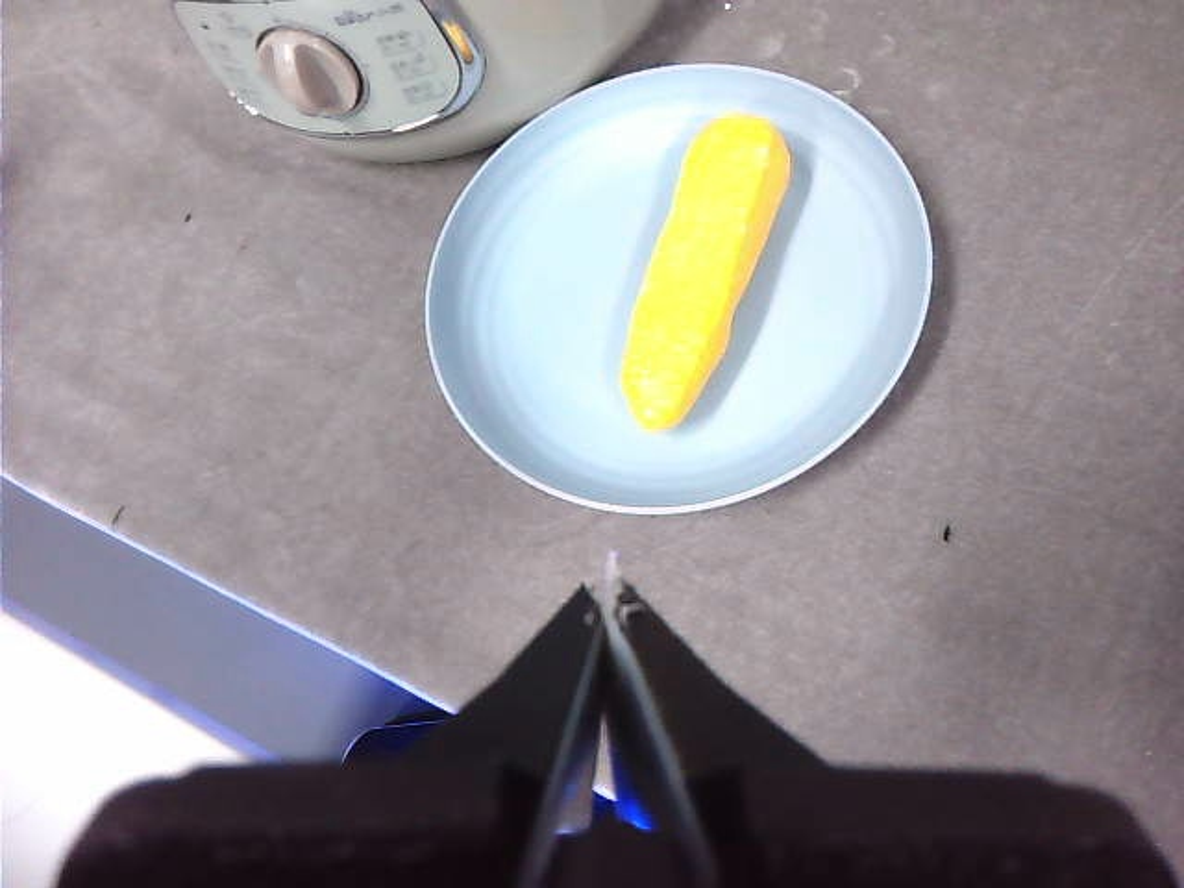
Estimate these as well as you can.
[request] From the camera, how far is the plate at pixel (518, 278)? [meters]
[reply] It's roughly 0.367 m from the lens.
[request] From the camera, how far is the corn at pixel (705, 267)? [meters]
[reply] It's roughly 0.311 m from the lens.
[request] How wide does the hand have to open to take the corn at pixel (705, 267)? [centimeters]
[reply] About 3.8 cm.
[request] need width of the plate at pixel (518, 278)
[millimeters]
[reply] Around 201 mm, I'd say.
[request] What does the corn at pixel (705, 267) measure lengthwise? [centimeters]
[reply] 12.9 cm.
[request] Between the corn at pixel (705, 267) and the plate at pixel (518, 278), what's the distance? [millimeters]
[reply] Best guess: 94 mm.
